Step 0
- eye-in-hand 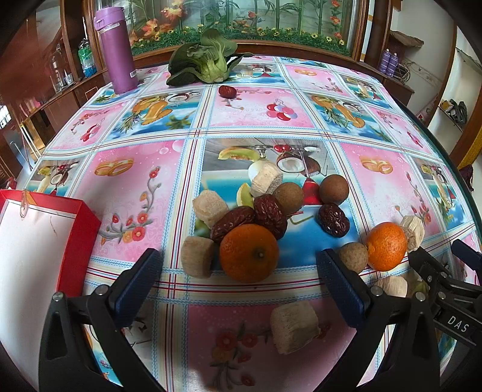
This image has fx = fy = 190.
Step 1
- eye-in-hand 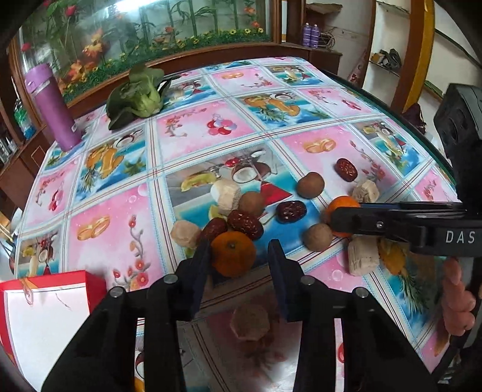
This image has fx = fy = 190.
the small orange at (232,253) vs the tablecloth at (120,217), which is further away the tablecloth
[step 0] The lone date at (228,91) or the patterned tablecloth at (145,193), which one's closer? the patterned tablecloth
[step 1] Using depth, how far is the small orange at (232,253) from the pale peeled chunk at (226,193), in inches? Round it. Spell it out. two inches
